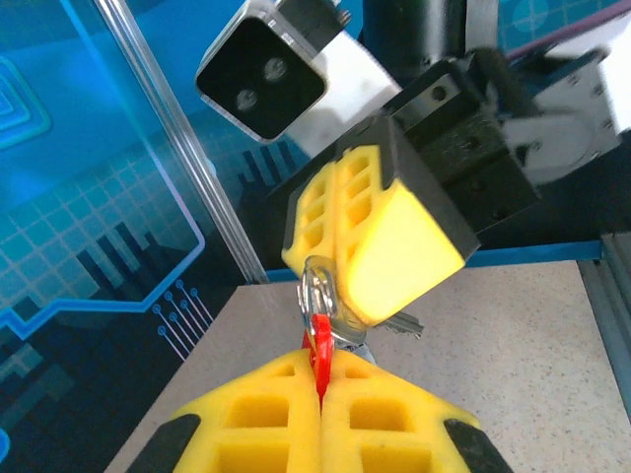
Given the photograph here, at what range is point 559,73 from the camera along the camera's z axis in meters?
0.21

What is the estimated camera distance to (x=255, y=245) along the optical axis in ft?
3.11

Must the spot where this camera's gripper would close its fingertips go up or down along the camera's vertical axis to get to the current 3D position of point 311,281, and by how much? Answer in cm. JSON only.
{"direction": "up", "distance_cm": 2.2}

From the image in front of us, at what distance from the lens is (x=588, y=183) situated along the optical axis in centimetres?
61.2

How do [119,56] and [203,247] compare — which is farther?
[203,247]

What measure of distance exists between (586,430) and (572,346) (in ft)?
0.38

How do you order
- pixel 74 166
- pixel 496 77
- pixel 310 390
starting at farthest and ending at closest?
1. pixel 74 166
2. pixel 496 77
3. pixel 310 390

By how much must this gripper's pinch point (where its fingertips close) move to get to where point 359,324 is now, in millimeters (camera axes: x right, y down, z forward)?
(10, -11, 8)

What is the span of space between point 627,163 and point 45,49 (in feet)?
3.03

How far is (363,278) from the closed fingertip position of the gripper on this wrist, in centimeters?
2.7

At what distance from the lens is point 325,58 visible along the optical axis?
5.99 inches

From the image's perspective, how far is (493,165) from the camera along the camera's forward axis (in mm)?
148

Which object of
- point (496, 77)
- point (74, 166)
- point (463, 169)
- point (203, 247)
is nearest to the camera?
point (463, 169)

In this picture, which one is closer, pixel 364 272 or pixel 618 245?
pixel 364 272

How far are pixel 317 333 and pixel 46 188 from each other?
65.8 cm

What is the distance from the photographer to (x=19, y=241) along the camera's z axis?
1.783ft

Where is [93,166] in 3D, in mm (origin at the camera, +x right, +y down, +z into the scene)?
(-381, -120, 653)

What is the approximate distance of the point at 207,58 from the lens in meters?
0.14

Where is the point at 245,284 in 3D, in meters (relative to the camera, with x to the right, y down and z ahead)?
(-0.175, 0.122, 0.972)

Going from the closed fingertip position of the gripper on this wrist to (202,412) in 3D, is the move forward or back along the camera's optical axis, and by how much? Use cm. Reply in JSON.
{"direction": "back", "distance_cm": 2.9}

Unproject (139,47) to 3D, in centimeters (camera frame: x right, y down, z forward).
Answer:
(-33.4, -35.7, 72.1)

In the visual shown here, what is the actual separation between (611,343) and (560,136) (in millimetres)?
419

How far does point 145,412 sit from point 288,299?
1.104 ft

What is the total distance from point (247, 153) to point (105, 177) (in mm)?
271

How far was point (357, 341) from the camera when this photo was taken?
9.8 cm

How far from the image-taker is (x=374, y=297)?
0.337 ft
